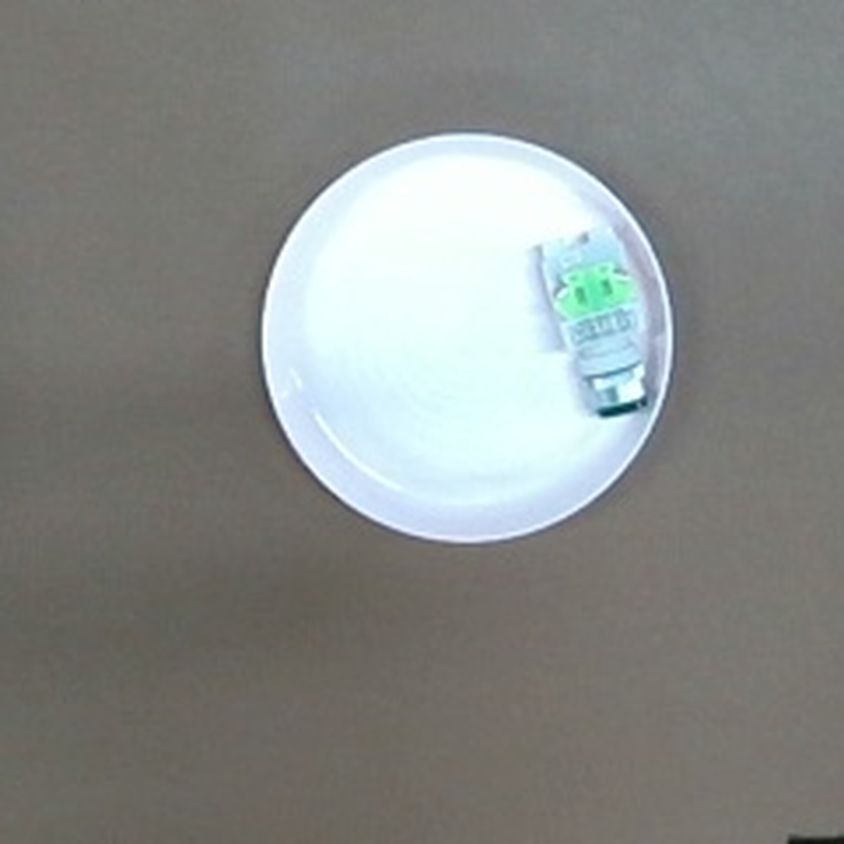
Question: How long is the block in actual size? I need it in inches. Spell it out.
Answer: three inches

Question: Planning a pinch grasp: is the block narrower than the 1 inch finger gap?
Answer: no

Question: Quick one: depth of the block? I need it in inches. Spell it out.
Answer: twenty-three inches

